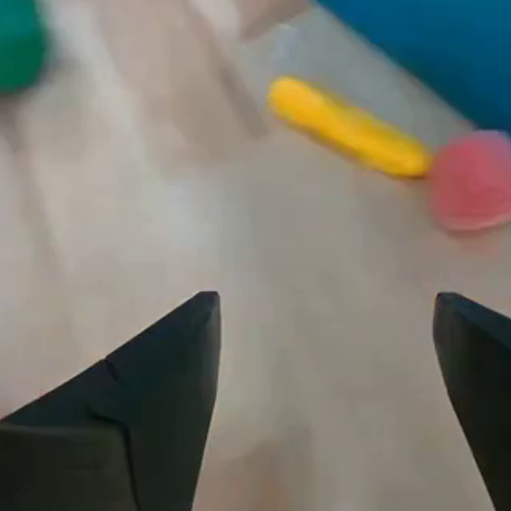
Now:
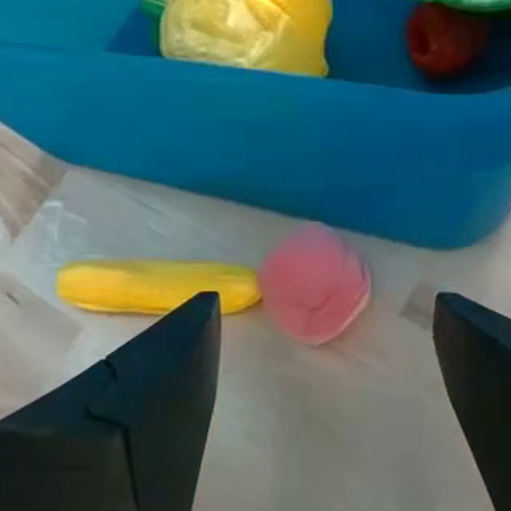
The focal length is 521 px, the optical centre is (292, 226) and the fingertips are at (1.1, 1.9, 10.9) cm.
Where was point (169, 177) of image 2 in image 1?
[390, 44]
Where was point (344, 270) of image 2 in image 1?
out of view
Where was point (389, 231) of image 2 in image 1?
out of view
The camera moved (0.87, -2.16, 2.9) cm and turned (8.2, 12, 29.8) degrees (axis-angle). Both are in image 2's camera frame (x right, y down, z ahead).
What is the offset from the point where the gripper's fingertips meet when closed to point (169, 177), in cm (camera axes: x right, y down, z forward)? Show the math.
In image 1: (390, 44)
Lens distortion: small
Without the rotation = (390, 44) rotated by (-8.2, -12, -29.8) degrees = (202, 125)
Shift in y = 125 - 177 = -52 px
Pixels from centre = 125 - 226 = -101 px
Depth = (focal length * move down - pixels from centre * move ahead) / shift = (521 * (-2.16) - (-101) * 2.9) / (-52) = (-1125.36 - (-292.9)) / (-52) = -832.46 / (-52) = 16.0 cm
Right of the camera = (x - centre x) * depth / focal length = (169 - 292) * 16.0 / 521 = -3.8 cm
Down from the camera = (y - centre y) * depth / focal length = (177 - 226) * 16.0 / 521 = -1.5 cm
Offset = (right, down, depth) - fingertips = (-3.8, -1.5, 16.0) - (1.1, 1.9, 10.9) = (-4.9, -3.4, 5.1) cm
Between the fingers? no
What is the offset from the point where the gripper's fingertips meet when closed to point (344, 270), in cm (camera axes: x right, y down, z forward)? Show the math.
In image 1: out of view, so can't triangulate
Estimated depth ≈ 12.3 cm
Right of the camera = (x - centre x) * depth / focal length = (344 - 292) * 12.3 / 521 = 1.2 cm
Down from the camera = (y - centre y) * depth / focal length = (270 - 226) * 12.3 / 521 = 1.0 cm
Offset = (right, down, depth) - fingertips = (1.2, 1.0, 12.3) - (1.1, 1.9, 10.9) = (0.1, -0.9, 1.4) cm
Between the fingers? no
